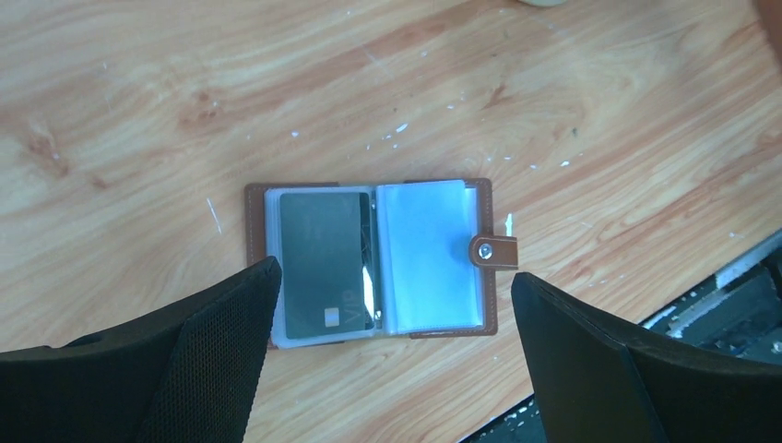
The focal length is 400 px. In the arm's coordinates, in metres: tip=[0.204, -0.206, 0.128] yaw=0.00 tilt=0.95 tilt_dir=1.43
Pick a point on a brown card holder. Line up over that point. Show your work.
Brown card holder: at (495, 260)
Where the gripper would land: (365, 265)
Gap right in the picture: about 0.079 m
Gap up in the picture: about 0.005 m
Picture right, in the arm's axes = (cos(yaw), sin(yaw)) = (cos(0.00), sin(0.00)) = (1.000, 0.000)
Picture up, in the arm's axes = (-sin(yaw), cos(yaw)) = (0.000, 1.000)
Move = gap right * picture right + gap up * picture up = 0.079 * (1.000, 0.000) + 0.005 * (0.000, 1.000) = (0.079, 0.005) m
Goal = tip + move = (0.204, -0.206) + (0.079, 0.005) = (0.283, -0.201) m
Distance to move = sqrt(0.079^2 + 0.005^2) = 0.079 m
Lined up before moving (within 0.02 m)? 0.079 >= 0.02, so no
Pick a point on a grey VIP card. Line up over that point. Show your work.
Grey VIP card: at (324, 246)
Where the gripper would land: (365, 265)
Gap right in the picture: about -0.026 m
Gap up in the picture: about 0.011 m
Picture right, in the arm's axes = (cos(yaw), sin(yaw)) = (cos(0.00), sin(0.00)) = (1.000, 0.000)
Picture up, in the arm's axes = (-sin(yaw), cos(yaw)) = (0.000, 1.000)
Move = gap right * picture right + gap up * picture up = -0.026 * (1.000, 0.000) + 0.011 * (0.000, 1.000) = (-0.026, 0.011) m
Goal = tip + move = (0.204, -0.206) + (-0.026, 0.011) = (0.178, -0.195) m
Distance to move = sqrt((-0.026)^2 + 0.011^2) = 0.028 m
Lined up before moving (within 0.02 m)? 0.028 >= 0.02, so no
